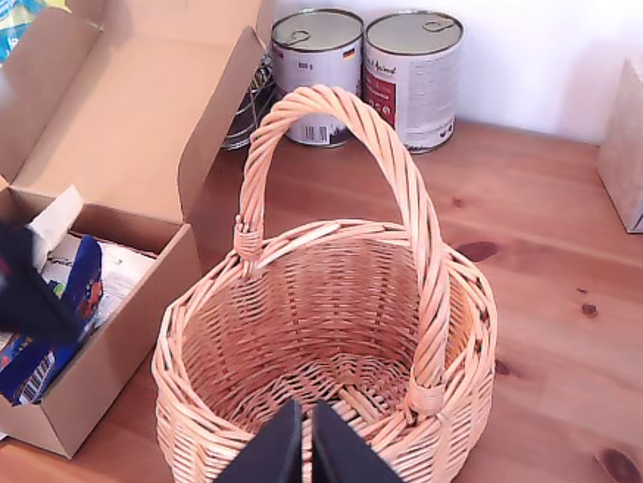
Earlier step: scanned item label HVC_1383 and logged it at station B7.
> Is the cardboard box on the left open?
Yes, the cardboard box on the left is open.
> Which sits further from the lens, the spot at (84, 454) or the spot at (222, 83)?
The spot at (222, 83).
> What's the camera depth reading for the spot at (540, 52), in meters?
0.719 meters.
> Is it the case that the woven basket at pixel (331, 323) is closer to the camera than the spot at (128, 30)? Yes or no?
Yes.
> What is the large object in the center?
It is a woven wicker basket with a handle.
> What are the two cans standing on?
The two cans are standing on a wooden surface.
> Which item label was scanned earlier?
The item label scanned earlier was HVC_1383.
